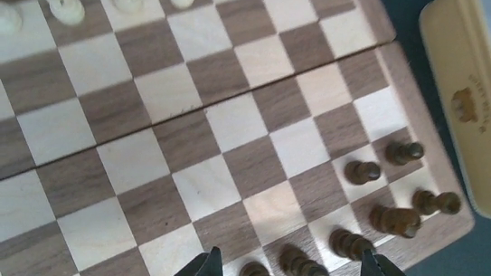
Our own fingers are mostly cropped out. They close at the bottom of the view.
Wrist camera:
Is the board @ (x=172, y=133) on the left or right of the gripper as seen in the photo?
Left
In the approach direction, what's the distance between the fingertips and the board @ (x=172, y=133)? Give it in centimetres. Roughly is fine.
Approx. 11 centimetres
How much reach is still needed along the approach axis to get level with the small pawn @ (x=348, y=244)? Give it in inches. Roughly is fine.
Approx. 3 inches
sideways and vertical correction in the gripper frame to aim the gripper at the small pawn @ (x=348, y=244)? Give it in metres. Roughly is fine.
0.03 metres to the right; 0.06 metres down
